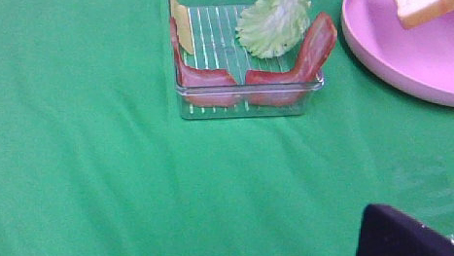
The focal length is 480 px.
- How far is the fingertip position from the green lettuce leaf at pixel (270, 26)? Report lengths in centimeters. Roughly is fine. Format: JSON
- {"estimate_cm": 42}
